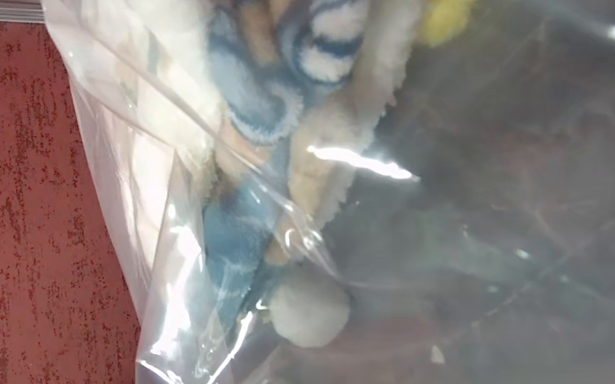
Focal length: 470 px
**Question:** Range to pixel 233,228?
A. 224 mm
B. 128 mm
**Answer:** A

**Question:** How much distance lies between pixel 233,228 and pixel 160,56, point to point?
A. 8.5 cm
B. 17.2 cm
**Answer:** A

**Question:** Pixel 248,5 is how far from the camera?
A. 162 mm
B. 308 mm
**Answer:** A

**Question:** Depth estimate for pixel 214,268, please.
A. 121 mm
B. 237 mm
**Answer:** B

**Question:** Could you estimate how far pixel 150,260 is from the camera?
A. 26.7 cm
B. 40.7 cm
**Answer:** A

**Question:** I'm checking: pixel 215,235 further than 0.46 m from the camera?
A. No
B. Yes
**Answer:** A

